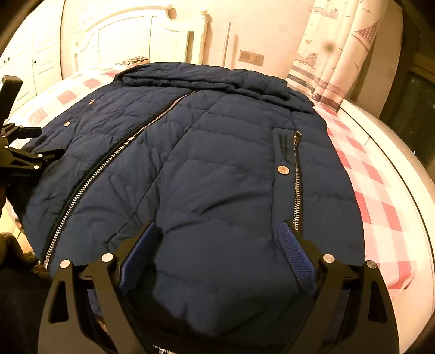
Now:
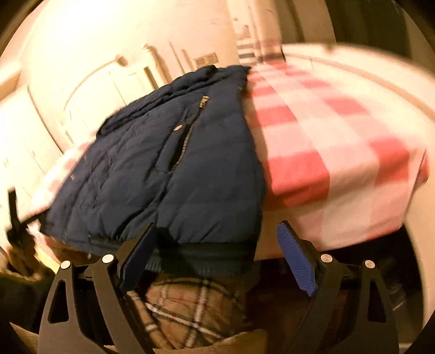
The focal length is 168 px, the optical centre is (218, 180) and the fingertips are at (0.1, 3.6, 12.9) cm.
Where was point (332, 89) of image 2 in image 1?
[384, 190]
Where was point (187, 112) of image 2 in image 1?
[280, 142]
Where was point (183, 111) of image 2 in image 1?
[271, 134]
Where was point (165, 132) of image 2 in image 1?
[267, 167]
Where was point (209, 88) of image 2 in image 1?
[294, 117]
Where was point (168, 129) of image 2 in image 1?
[271, 164]
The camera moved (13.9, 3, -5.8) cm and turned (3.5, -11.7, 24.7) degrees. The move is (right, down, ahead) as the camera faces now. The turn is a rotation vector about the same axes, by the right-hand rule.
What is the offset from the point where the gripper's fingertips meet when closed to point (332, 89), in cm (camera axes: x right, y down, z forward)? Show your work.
Match in image 1: (384, 190)
Lens distortion: too large to triangulate
Estimated depth ≈ 18.3 cm
Right of the camera ≈ 17.3 cm
Down from the camera ≈ -13.8 cm
Offset = (right, down, depth) - fingertips = (17.3, -13.8, 18.3) - (0.1, 3.6, 12.9) = (17.2, -17.4, 5.4) cm
Would the fingertips close on that exact spot? no
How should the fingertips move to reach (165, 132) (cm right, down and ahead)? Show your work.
Match in image 1: (267, 167)
Lens distortion: small
Corrected for the turn = (267, 167) rotated by (-3.5, 11.7, -24.7) degrees = (297, 148)
Shift in x = 297 - 165 = 132 px
Pixels from centre = 297 - 218 = 79 px
Depth = (focal length · move right - pixels from centre · move ahead) / shift = (168 · 13.9 - 79 · (-5.8)) / 132 = (2335.2 - (-458.2)) / 132 = 2793.4 / 132 = 21.2 cm
Right of the camera ≈ -7.1 cm
Down from the camera ≈ -6.5 cm
Offset = (right, down, depth) - fingertips = (-7.1, -6.5, 21.2) - (0.1, 3.6, 12.9) = (-7.2, -10.1, 8.3) cm
Would the fingertips close on that exact spot? no
